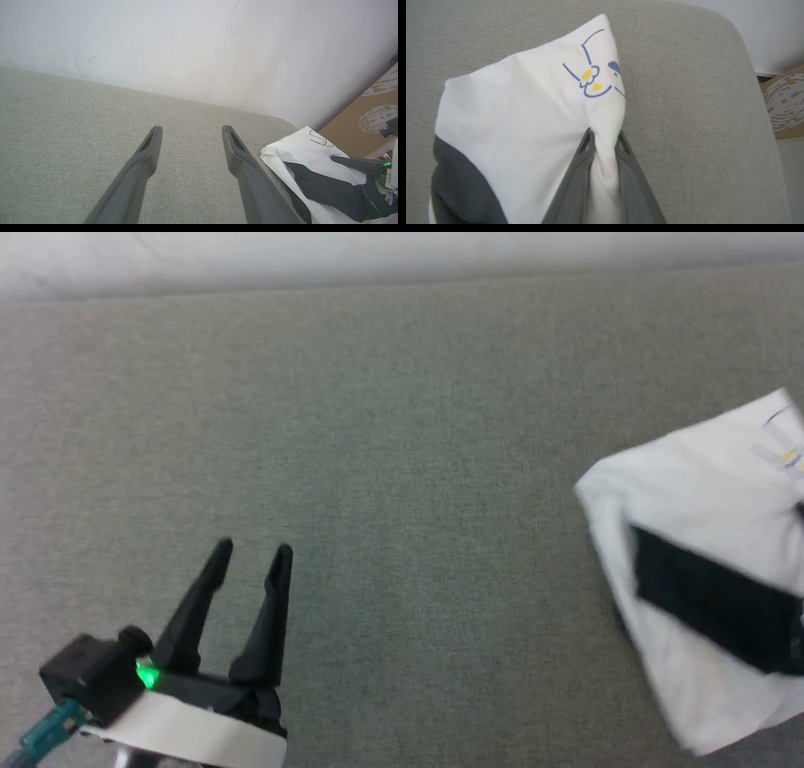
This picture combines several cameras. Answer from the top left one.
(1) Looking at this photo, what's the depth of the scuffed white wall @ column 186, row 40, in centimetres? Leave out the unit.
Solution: 45.6
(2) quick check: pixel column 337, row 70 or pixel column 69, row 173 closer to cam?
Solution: pixel column 69, row 173
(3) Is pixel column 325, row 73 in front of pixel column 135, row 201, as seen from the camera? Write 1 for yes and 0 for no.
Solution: 0
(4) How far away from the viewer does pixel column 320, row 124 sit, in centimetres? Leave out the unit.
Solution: 98.4
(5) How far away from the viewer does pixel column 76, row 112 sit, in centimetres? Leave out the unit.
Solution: 24.7
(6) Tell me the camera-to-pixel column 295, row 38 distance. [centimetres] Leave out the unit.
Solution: 53.1
